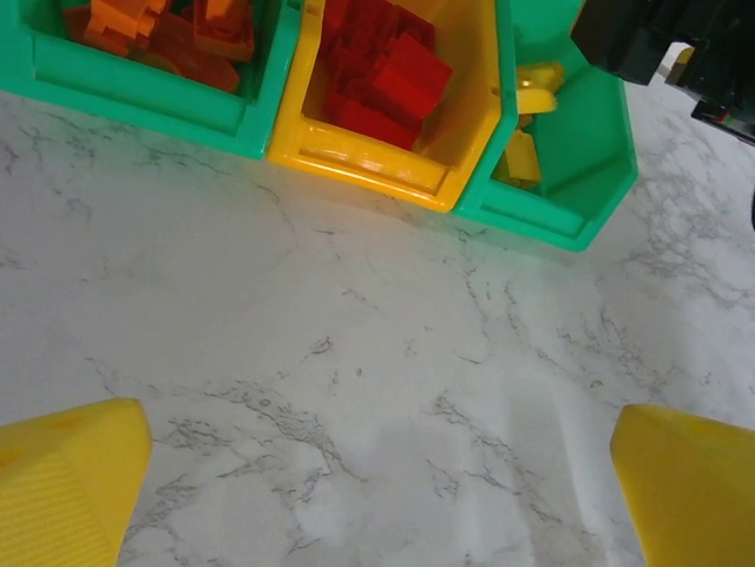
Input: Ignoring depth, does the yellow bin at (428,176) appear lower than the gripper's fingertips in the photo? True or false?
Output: False
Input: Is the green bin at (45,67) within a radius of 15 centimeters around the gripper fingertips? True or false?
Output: False
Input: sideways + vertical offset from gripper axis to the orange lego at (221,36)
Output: Left: 8.9 centimeters / up: 6.6 centimeters
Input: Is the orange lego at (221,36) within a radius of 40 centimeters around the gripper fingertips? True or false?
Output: True
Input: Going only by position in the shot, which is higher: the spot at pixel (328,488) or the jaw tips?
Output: The jaw tips
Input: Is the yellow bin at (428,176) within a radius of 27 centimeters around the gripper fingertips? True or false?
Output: True
